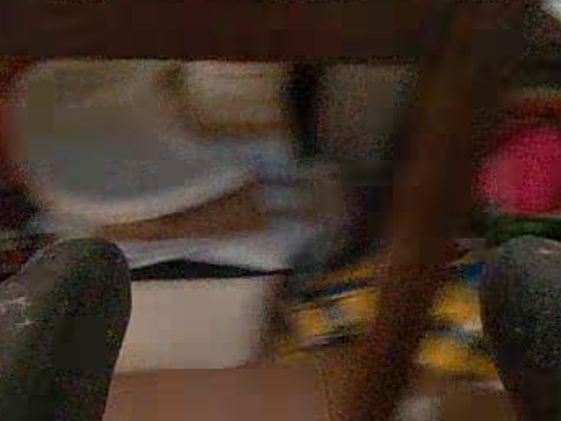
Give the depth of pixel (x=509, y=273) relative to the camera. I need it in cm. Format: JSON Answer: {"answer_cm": 9.6}
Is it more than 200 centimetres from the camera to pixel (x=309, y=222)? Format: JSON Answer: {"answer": false}
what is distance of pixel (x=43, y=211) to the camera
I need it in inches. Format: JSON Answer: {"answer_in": 33.0}
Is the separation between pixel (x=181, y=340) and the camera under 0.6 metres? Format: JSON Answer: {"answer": false}
